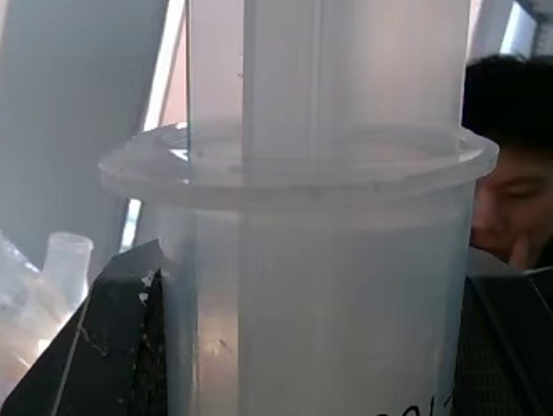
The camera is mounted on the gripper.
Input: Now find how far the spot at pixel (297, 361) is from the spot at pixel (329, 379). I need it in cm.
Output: ~0.4 centimeters
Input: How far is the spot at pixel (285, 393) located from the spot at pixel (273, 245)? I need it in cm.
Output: ~1.7 centimeters
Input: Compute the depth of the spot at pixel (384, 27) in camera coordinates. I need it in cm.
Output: ~7.6 centimeters
